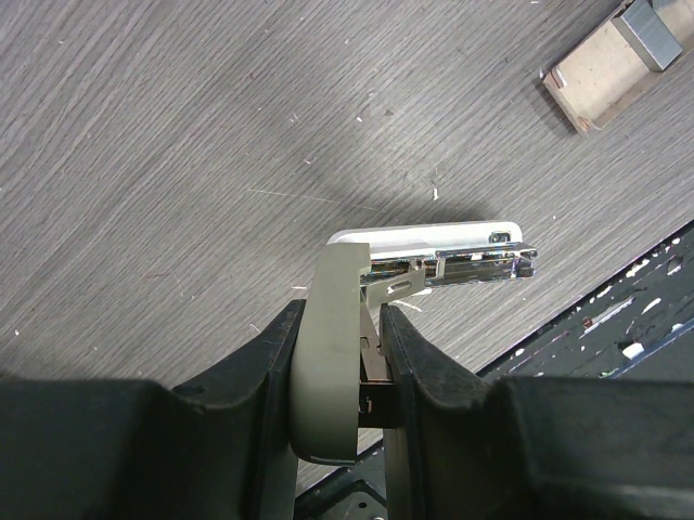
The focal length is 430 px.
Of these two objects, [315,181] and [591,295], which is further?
[591,295]

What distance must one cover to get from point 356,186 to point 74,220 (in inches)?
6.11

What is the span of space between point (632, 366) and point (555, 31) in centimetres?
21.7

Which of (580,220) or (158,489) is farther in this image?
(580,220)

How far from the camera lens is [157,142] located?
0.218m

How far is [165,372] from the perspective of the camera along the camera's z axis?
0.883 feet

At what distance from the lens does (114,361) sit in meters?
0.264

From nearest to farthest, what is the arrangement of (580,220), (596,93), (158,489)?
(158,489), (596,93), (580,220)

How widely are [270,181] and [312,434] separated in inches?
6.39

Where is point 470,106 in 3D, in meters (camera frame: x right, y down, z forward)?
(0.063, -0.080, 0.219)

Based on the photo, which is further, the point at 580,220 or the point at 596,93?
the point at 580,220

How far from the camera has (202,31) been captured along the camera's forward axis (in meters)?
0.201

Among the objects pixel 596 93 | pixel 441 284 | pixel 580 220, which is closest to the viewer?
pixel 441 284

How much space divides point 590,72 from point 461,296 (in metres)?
0.137

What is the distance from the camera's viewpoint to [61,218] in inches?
9.04

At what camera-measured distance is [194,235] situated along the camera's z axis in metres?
0.237

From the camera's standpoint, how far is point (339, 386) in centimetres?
9.3

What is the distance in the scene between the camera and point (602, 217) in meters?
0.245

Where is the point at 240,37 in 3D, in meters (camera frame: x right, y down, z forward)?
(-0.051, -0.107, 0.202)

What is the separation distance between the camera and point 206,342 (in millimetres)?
263

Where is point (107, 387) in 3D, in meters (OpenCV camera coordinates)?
(-0.019, 0.010, 0.034)

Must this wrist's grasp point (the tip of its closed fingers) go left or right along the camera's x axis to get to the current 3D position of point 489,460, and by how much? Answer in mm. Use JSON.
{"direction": "right", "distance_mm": 16}

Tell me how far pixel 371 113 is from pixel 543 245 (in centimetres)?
12.7

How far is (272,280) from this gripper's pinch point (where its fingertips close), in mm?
108

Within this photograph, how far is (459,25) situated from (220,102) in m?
0.123

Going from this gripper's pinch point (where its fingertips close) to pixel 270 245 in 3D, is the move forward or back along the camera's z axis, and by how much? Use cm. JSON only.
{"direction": "forward", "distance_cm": 9.2}

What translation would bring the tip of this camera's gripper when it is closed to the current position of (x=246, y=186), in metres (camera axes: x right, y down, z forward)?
(-0.052, -0.057, 0.079)
